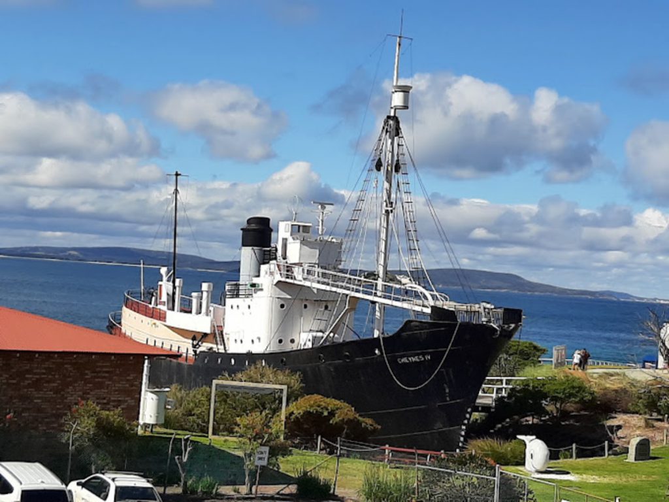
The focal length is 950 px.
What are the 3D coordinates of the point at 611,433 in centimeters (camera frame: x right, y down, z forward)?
(1067, 703, 3650)

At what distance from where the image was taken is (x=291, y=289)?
36.8 metres

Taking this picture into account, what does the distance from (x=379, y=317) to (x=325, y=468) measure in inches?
361

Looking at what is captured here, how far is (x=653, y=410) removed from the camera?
37562 mm

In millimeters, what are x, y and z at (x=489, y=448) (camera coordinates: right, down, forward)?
(5148, 6562, 31594)

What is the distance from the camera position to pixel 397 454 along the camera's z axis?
30234 mm

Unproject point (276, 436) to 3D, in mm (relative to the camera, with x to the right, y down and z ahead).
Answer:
(-1567, 4962, 25406)

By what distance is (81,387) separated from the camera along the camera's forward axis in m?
23.3

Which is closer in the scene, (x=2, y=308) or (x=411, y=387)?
(x=2, y=308)

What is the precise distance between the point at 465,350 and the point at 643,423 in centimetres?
955

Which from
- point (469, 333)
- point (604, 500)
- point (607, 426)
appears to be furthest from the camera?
point (607, 426)

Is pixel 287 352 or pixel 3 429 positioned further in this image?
pixel 287 352

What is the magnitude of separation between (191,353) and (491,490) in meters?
23.9

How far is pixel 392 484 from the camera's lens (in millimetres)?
21672

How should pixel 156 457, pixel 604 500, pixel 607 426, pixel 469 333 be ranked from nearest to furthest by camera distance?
pixel 604 500, pixel 156 457, pixel 469 333, pixel 607 426

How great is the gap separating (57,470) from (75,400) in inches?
77.1

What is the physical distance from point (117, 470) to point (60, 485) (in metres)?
5.27

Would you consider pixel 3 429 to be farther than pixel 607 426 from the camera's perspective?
No

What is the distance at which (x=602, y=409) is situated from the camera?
127ft

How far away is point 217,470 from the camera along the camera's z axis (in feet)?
80.1

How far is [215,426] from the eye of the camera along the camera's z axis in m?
31.1

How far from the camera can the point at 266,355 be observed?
34.8 metres

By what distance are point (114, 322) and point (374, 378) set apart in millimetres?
25284
